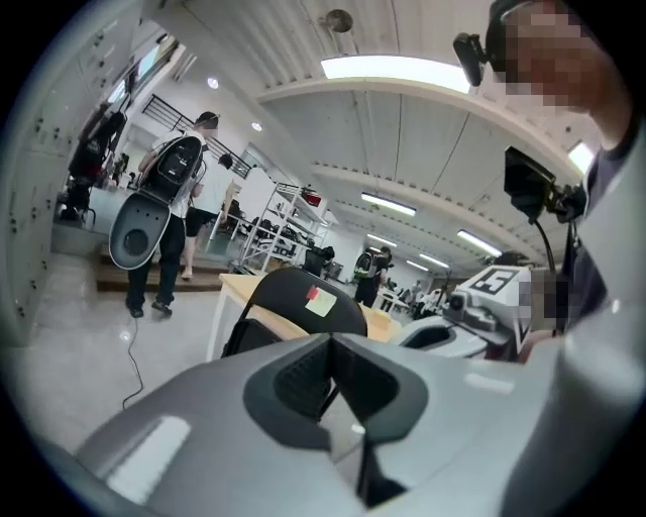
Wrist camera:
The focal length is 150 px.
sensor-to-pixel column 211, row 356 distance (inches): 26.5
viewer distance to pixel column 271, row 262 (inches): 112.7
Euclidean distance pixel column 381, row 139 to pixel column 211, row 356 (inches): 112.8
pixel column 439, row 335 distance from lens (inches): 5.7
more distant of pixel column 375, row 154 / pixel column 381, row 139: pixel column 375, row 154
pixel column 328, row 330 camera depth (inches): 17.4
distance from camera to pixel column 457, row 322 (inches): 5.7
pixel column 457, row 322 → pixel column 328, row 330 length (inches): 14.3
